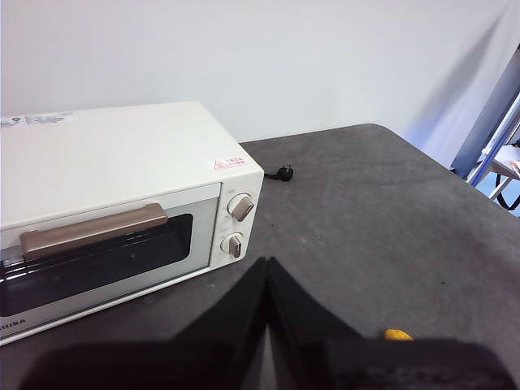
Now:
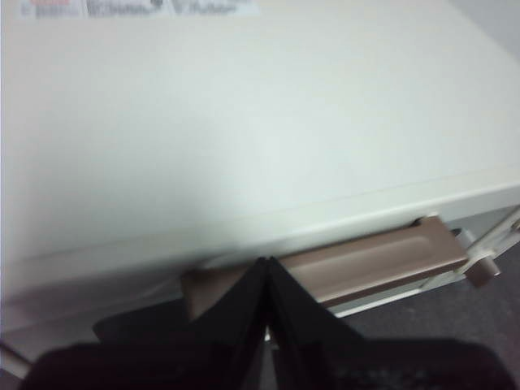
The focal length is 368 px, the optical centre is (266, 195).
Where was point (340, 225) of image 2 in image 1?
[99, 207]
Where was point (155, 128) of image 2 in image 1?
[7, 178]
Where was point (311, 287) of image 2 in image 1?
[84, 234]
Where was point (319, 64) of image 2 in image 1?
[109, 142]
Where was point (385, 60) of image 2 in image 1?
[149, 137]
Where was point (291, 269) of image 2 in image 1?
[75, 228]
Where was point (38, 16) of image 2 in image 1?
out of view
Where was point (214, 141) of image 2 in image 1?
[39, 180]
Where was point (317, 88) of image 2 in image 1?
[104, 153]
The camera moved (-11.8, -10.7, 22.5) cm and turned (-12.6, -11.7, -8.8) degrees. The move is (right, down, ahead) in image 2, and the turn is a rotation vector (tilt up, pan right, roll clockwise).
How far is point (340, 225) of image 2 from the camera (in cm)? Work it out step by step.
Same point in image 1: (99, 207)
Lens distortion: small
Corrected for the turn = (99, 207) rotated by (12.6, 11.7, 8.8) degrees = (186, 108)
Parallax in x = 186 - 340 = -154 px
Pixels from centre = 186 - 266 = -80 px
Depth = (focal length · move right - pixels from centre · move ahead) / parallax = (368 · (-11.8) - (-80) · 22.5) / (-154) = (-4342.4 - (-1800)) / (-154) = -2542.4 / (-154) = 16.5 cm
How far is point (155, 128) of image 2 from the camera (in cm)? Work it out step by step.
Same point in image 1: (7, 178)
Lens distortion: small
Corrected for the turn = (7, 178) rotated by (12.6, 11.7, 8.8) degrees = (109, 69)
Parallax in y = 69 - 128 = -59 px
Pixels from centre = 69 - 195 = -126 px
Depth = (focal length · move down - pixels from centre · move ahead) / parallax = (368 · (-10.7) - (-126) · 22.5) / (-59) = (-3937.6 - (-2835)) / (-59) = -1102.6 / (-59) = 18.7 cm
